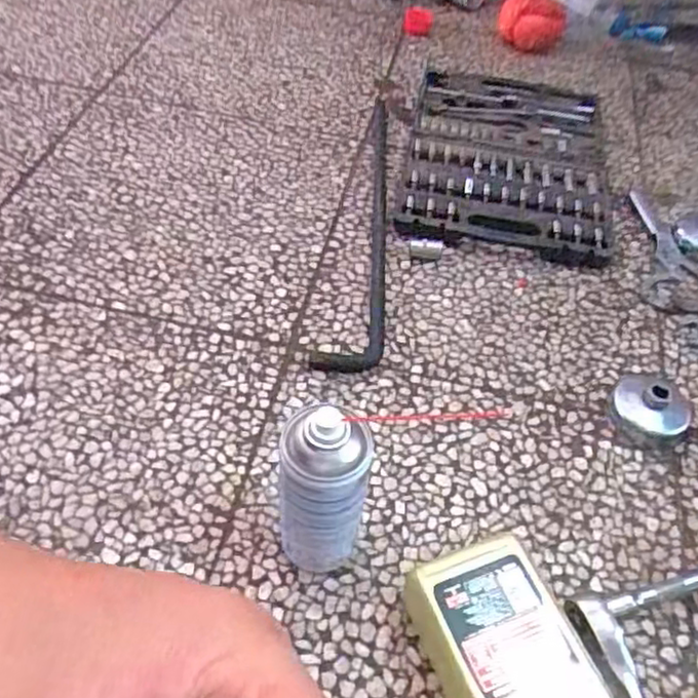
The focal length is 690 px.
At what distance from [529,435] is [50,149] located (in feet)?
2.291

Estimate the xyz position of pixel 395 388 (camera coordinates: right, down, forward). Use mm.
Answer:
(48, 41, 708)

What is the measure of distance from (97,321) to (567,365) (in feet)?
1.651

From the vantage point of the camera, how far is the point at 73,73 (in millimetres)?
1021

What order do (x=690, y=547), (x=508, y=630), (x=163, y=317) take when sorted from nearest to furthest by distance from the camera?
(x=508, y=630)
(x=690, y=547)
(x=163, y=317)

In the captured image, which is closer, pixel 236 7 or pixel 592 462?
pixel 592 462

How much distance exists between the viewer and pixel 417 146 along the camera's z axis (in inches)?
37.76

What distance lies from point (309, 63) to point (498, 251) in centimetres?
49.8

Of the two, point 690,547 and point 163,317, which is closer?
point 690,547

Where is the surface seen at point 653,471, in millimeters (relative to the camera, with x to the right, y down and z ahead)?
(292, 118, 662)

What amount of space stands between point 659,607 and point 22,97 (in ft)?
3.216

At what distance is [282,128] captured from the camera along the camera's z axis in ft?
3.220

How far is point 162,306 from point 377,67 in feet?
1.980

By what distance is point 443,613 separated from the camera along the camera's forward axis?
1.637 ft

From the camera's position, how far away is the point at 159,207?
842 mm

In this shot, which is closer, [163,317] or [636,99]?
[163,317]

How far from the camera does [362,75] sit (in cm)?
107.9

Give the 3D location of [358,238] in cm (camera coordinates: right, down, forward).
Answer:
(1.2, -13.6, 84.8)

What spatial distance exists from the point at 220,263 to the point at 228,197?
122mm

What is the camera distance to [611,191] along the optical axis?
941 millimetres

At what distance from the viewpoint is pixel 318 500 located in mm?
474

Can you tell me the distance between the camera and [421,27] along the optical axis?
121.9 cm

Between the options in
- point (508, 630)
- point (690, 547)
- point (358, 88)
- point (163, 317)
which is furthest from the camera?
point (358, 88)
